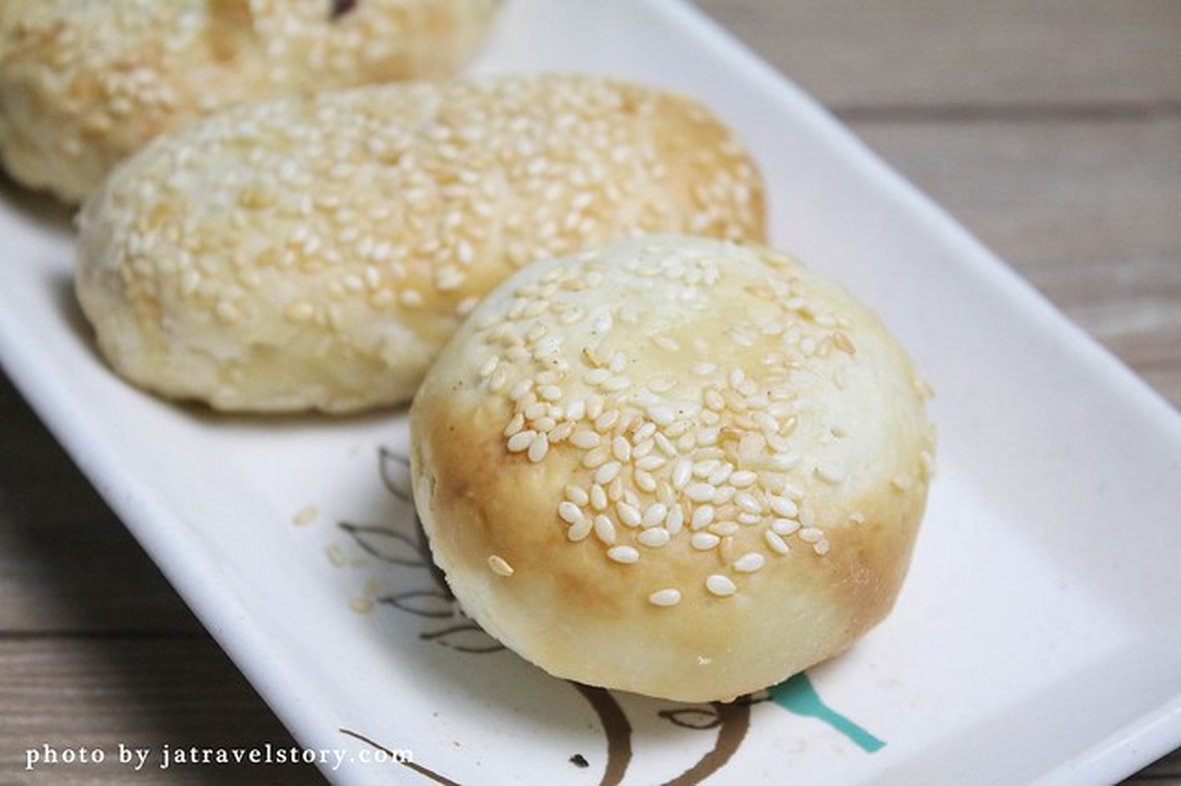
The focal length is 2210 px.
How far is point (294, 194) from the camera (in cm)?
29.6
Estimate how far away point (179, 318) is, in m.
0.292
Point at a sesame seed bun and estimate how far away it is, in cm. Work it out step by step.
Pixel: (377, 226)
Edge pixels: (83, 303), (731, 137)
Apparent size = sqrt((731 - 83)^2 + (303 - 137)^2) = 669 px
True size: about 9.0 cm
Depth = focal length * true size / apparent size = 2210 * 9.0 / 669 = 29.7 cm
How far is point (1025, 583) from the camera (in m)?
0.288
